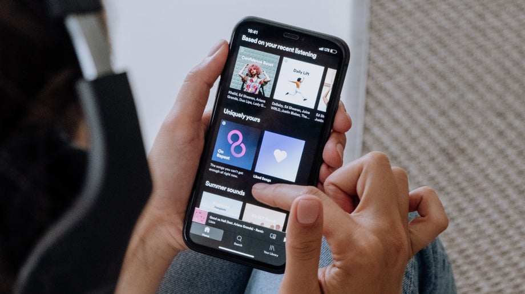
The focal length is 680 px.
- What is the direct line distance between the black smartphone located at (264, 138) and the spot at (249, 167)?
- 1.9 cm
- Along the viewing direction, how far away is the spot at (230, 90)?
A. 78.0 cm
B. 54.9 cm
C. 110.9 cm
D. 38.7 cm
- D.
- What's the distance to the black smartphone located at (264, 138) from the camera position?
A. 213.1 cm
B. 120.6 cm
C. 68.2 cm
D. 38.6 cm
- D.
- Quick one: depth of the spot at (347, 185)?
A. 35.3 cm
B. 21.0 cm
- A.
